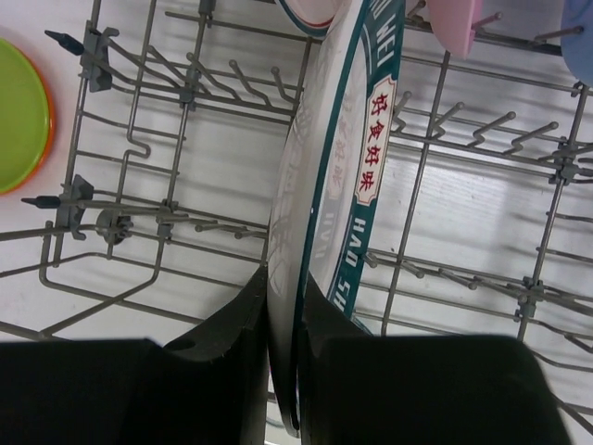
(1) Less than 70 cm between the lens and the dish rack at pixel column 139, row 120?
Solution: Yep.
(2) Less than 20 cm between the lens and pixel column 242, row 96?
Solution: Nope.
(3) Less than 73 cm between the lens and pixel column 17, row 231?
Solution: Yep.
(4) Less than 20 cm between the lens and pixel column 524, row 115?
Solution: Nope.
